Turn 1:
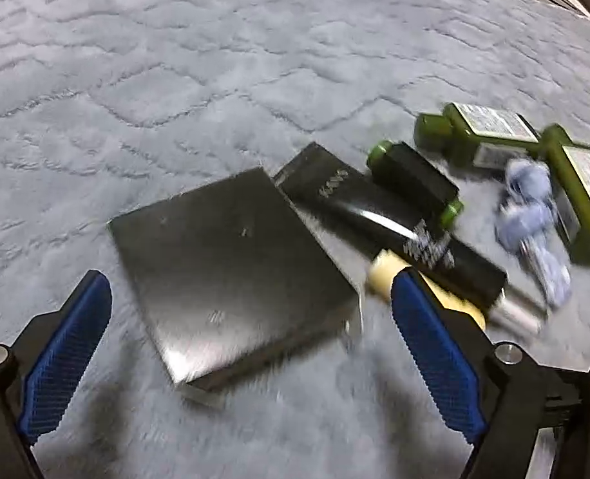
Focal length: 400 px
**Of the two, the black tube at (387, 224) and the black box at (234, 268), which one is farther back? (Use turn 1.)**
The black tube

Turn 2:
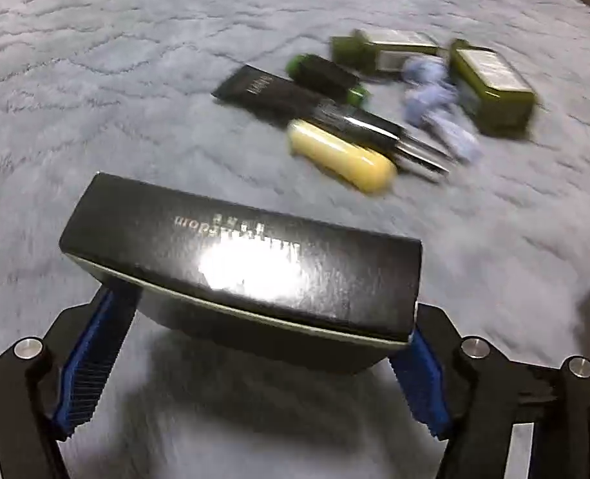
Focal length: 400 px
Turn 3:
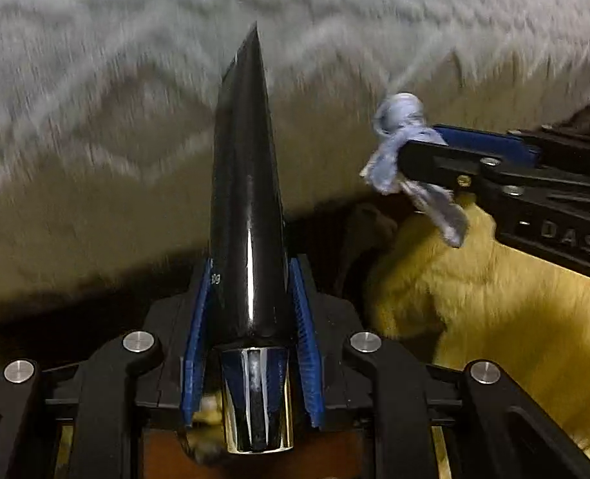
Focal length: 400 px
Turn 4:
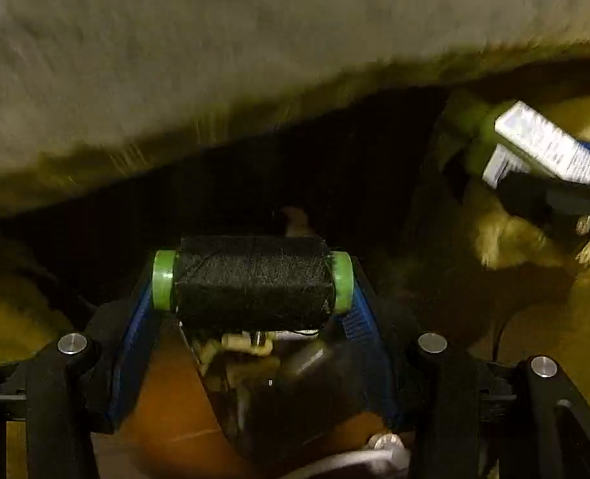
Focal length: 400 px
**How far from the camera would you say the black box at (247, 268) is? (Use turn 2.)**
7 centimetres

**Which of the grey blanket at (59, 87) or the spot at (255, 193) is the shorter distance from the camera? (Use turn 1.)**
The spot at (255, 193)

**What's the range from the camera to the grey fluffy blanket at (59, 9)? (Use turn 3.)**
12 centimetres

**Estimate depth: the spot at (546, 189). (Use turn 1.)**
18 centimetres

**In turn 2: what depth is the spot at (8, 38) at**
25 centimetres

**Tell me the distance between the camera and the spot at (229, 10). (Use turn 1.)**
30 centimetres

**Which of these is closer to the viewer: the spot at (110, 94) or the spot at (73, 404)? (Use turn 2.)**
The spot at (73, 404)

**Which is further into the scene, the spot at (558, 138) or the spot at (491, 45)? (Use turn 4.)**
The spot at (491, 45)

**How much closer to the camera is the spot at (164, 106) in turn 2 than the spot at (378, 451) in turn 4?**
15 centimetres

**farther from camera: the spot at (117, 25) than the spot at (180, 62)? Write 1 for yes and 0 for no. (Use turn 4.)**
0

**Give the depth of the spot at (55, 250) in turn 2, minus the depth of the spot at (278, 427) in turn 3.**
6 centimetres

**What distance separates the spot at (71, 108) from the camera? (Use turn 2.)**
21 centimetres

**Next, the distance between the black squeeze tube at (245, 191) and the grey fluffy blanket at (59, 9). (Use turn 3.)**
11 centimetres

